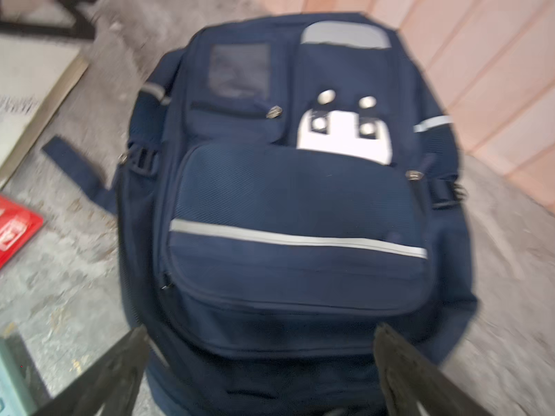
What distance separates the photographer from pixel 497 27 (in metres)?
0.355

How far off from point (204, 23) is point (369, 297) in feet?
1.712

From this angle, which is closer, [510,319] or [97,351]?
[97,351]

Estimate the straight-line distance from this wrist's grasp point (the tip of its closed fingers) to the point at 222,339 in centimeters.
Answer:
8.6

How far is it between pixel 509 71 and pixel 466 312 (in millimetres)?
374

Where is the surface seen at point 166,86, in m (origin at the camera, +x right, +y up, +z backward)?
(-0.132, 0.135, -0.265)

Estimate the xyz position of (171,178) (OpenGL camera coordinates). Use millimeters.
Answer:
(-99, 26, -211)

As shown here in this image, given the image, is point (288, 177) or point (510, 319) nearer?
point (288, 177)

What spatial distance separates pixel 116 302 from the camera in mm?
199

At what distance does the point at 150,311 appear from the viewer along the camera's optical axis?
158mm

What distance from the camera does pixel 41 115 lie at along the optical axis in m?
0.263

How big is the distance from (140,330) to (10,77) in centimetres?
39.1

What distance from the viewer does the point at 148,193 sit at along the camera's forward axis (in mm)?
213

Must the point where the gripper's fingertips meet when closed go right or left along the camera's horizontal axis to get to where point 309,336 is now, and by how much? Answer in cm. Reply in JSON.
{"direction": "right", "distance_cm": 3.2}

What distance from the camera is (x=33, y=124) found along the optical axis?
0.255 m

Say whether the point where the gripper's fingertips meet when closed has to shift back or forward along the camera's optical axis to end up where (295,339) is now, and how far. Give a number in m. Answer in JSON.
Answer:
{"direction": "forward", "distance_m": 0.080}

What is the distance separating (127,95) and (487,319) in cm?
51.7

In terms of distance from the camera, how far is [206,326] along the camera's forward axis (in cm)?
16.6

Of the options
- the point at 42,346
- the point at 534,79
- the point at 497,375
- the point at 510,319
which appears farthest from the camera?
the point at 534,79

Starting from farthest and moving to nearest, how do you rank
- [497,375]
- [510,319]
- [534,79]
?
1. [534,79]
2. [510,319]
3. [497,375]

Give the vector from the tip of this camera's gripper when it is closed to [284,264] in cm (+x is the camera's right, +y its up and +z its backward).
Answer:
(1.2, 0.6, -9.5)

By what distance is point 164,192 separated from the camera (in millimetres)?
205

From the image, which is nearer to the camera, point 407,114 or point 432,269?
point 432,269

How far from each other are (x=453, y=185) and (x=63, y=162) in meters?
0.432

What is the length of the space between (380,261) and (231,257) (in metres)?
0.130

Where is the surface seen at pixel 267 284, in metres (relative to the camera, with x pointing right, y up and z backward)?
(-0.009, -0.055, -0.180)

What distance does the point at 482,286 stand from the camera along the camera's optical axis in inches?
11.64
